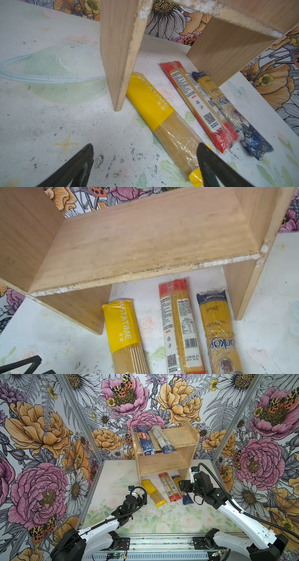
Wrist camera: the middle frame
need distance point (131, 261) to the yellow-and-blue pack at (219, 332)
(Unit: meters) 0.234 m.
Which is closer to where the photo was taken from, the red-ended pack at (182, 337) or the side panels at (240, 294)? The side panels.
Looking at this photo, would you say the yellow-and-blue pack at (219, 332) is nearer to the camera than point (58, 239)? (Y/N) Y.
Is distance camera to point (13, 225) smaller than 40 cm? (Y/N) Y.
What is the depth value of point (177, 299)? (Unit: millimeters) 399 mm.
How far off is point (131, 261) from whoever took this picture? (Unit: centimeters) 25.3 cm.
